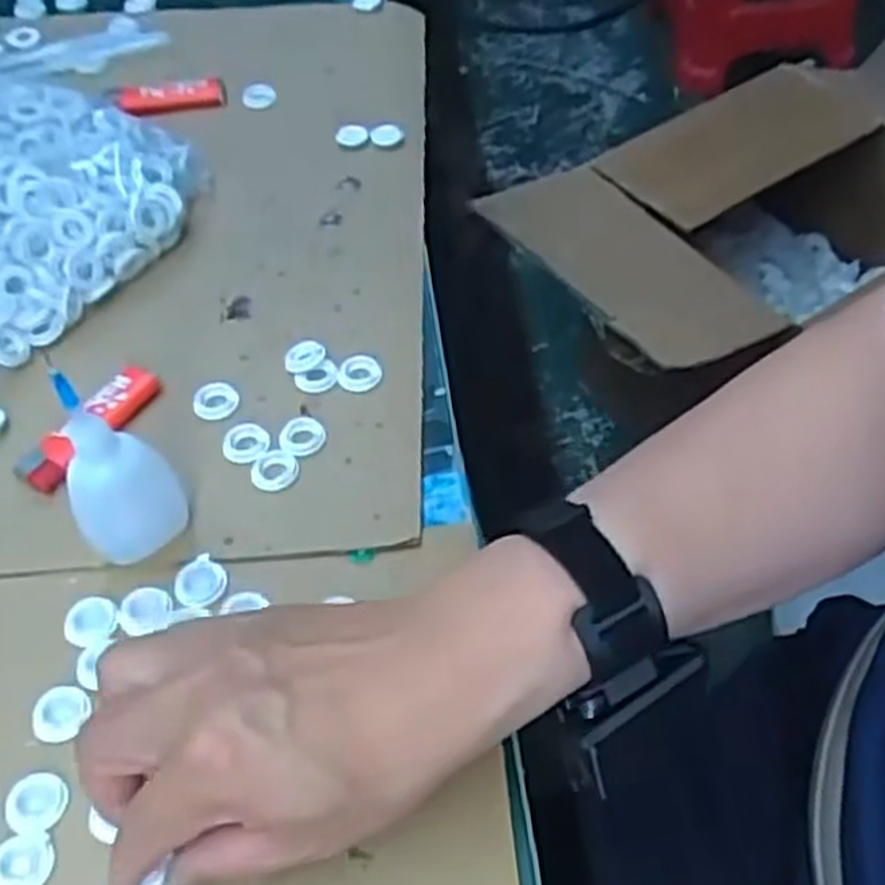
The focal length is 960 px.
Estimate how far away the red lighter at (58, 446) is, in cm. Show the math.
Edges: (27, 485), (151, 371)
Real size ≈ 8.6 cm
Apparent size = √((151 − 27)² + (485 − 371)²) = 168 px
Distance from the camera = focal length × real size / apparent size = 960 × 8.6 / 168 = 49.1 cm
